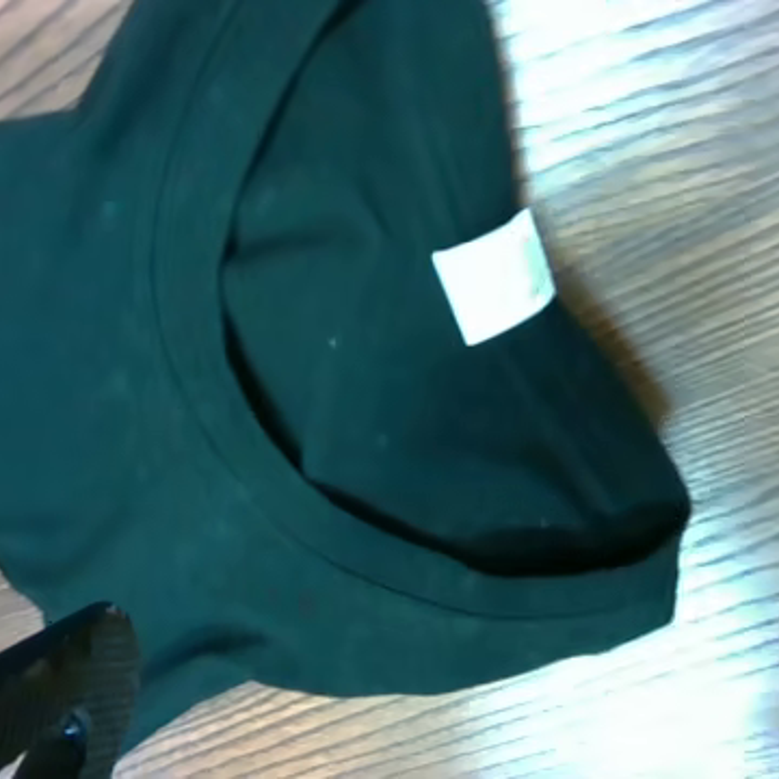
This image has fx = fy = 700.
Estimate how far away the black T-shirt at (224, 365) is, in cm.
24.3
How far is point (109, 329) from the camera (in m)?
0.24
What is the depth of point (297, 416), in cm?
23.9
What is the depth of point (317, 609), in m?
0.26
